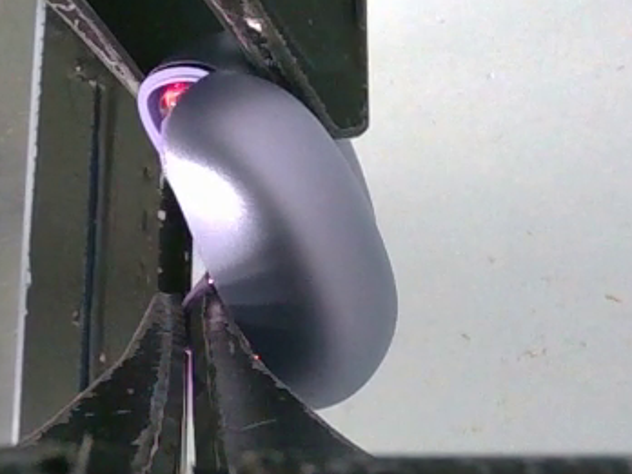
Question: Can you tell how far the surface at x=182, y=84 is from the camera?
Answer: The depth is 13.5 centimeters.

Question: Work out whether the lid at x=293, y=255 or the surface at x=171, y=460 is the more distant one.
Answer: That's the lid at x=293, y=255.

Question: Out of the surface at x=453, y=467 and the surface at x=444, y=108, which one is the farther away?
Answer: The surface at x=444, y=108, it's more distant.

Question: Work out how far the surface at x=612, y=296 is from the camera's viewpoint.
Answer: The camera is 33.3 centimeters from the surface at x=612, y=296.

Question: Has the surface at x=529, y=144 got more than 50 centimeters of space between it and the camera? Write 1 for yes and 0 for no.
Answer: 0

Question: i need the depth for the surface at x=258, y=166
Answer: 11.5 centimeters or so.

